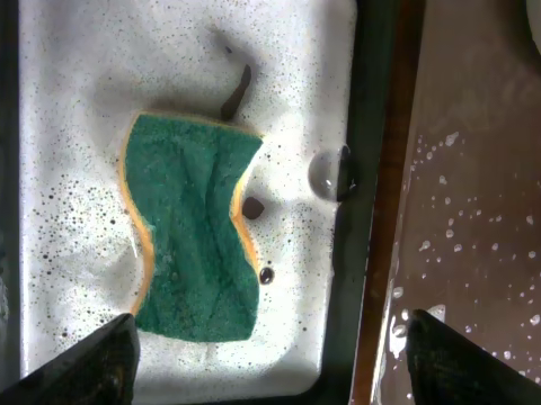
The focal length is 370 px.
Prompt: Locate a green sponge with one point.
Response: (x=189, y=225)

